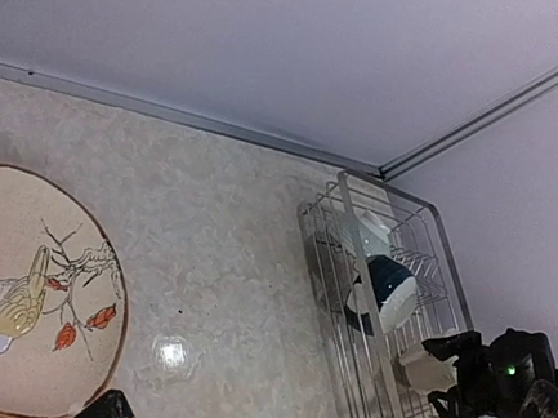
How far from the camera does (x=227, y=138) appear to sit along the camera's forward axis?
0.66 meters

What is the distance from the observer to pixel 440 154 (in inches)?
38.34

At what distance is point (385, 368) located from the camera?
51.7 centimetres

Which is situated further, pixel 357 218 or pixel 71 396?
pixel 357 218

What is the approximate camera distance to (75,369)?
32.0 centimetres

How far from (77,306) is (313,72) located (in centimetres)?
45.4

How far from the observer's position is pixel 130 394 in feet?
1.30

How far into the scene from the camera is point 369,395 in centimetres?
63.6

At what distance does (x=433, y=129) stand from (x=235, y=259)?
555 mm

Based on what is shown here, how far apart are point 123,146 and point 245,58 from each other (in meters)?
0.19

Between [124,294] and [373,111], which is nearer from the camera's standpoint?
[124,294]

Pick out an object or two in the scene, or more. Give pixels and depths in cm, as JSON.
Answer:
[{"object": "cream mug", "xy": [425, 372], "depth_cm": 58.7}]

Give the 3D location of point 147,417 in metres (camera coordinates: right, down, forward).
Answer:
(-0.129, 0.199, 0.396)

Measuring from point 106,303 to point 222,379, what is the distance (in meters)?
0.17

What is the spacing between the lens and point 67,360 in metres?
0.32

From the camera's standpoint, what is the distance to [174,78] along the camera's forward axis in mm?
571

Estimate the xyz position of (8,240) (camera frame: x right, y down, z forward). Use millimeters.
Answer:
(-216, 27, 320)
